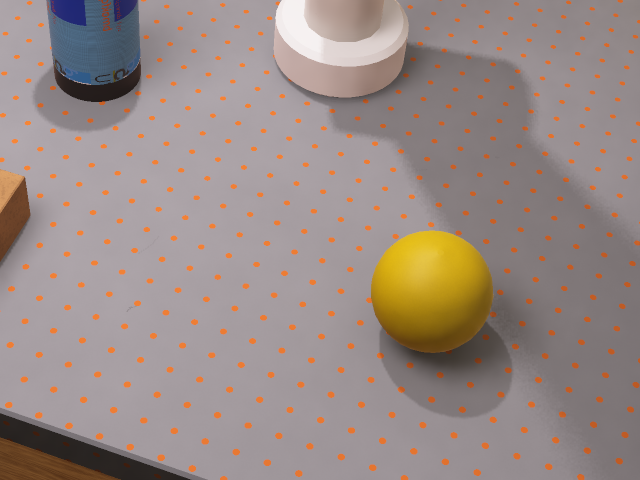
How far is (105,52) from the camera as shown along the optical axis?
2.638ft

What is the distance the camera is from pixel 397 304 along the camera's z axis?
686 millimetres

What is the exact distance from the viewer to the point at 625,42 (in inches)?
35.87

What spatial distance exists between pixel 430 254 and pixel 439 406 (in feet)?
0.277

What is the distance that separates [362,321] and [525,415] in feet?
0.344

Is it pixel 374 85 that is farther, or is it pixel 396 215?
pixel 374 85

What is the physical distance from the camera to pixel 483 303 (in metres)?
0.691

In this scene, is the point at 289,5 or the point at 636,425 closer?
the point at 636,425

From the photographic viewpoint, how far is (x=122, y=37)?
0.803m

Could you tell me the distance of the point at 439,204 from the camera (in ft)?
2.622

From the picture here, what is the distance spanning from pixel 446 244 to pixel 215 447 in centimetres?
16.2

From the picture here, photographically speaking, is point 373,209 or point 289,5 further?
point 289,5

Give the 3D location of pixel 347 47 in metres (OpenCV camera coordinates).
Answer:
(0.018, -0.123, 0.833)

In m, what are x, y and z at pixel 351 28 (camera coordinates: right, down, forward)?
(0.020, -0.134, 0.828)

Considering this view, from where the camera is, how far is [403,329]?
2.266ft

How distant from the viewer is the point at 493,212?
798mm

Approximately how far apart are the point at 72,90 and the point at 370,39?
0.194 metres
